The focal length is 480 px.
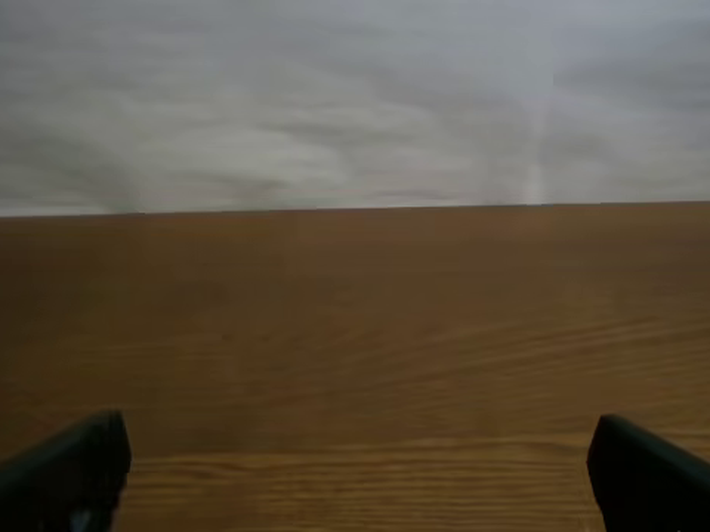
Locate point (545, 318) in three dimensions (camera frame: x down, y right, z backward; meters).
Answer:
(0.046, 0.167, -0.421)

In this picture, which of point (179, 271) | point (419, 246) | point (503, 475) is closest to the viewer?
point (503, 475)

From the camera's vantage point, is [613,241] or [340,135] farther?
[340,135]

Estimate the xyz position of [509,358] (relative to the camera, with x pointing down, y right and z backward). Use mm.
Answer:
(73, 122, -377)

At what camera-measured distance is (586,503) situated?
27.0cm

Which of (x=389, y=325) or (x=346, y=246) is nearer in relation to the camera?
(x=389, y=325)

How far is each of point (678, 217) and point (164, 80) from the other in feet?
2.123

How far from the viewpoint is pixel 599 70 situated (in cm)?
56.7

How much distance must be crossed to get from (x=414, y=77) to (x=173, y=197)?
34.2cm

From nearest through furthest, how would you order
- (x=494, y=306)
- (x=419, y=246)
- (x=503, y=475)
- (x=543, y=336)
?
1. (x=503, y=475)
2. (x=543, y=336)
3. (x=494, y=306)
4. (x=419, y=246)

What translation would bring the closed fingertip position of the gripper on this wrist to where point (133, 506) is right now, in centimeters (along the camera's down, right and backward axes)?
(10.5, -13.0, -18.2)

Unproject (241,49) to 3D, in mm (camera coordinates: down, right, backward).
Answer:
(-247, -129, -544)

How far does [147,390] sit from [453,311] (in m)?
0.260

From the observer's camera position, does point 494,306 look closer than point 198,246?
Yes

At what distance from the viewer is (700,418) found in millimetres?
320

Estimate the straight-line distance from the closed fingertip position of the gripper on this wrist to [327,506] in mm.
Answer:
205

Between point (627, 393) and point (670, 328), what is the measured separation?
10.5cm

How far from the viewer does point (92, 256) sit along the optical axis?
20.97 inches

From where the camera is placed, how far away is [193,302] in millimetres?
451

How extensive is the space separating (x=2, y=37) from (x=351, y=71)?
1.282ft

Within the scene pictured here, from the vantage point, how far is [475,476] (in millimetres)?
287

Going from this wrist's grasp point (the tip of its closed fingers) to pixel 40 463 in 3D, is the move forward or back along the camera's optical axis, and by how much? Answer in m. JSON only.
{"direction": "back", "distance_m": 0.023}

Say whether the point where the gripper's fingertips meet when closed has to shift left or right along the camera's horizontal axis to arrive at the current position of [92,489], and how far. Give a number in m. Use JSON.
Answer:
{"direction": "left", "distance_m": 0.048}

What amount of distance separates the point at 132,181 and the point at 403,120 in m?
0.354

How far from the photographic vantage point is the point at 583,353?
379 millimetres

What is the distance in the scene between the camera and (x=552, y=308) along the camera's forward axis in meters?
0.434

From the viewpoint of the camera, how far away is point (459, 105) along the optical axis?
583 millimetres
